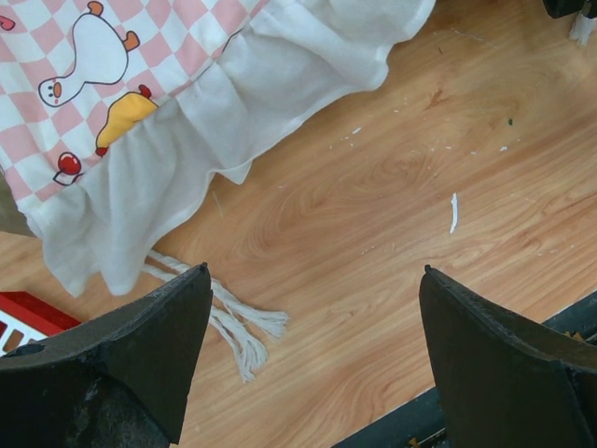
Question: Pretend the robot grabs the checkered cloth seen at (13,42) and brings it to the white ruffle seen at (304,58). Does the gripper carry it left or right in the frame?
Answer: right

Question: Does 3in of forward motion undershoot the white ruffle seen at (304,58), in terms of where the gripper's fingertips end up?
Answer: yep

